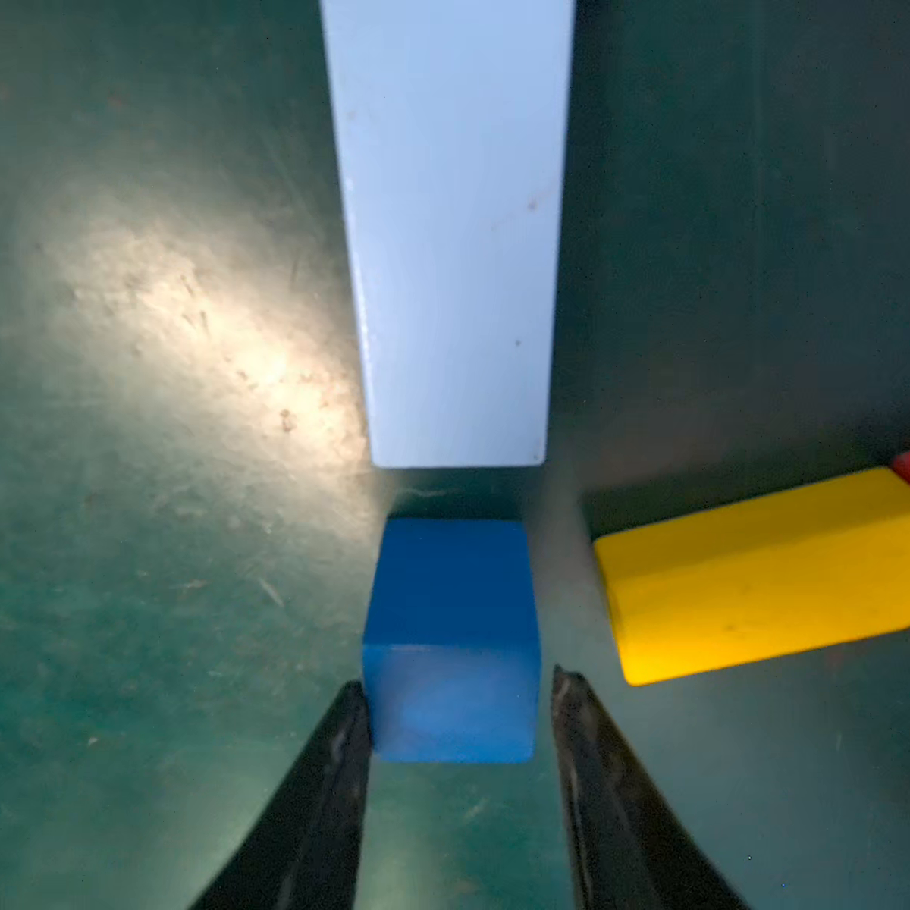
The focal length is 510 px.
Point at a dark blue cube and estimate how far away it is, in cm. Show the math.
Pixel: (452, 600)
Opposite edges: (362, 639), (539, 641)
Span in pixels = sqrt((539 - 362)^2 + (641 - 639)^2) = 177 px
Real span ≈ 2.8 cm
Depth = focal length * real span / span in pixels = 510 * 2.8 / 177 = 8.1 cm
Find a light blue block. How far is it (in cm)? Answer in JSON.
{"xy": [452, 236], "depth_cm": 6.9}
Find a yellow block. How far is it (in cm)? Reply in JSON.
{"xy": [767, 566], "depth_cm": 9.4}
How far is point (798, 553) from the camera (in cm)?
9.3
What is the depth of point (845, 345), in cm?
8.9
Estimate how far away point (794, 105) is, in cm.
7.3
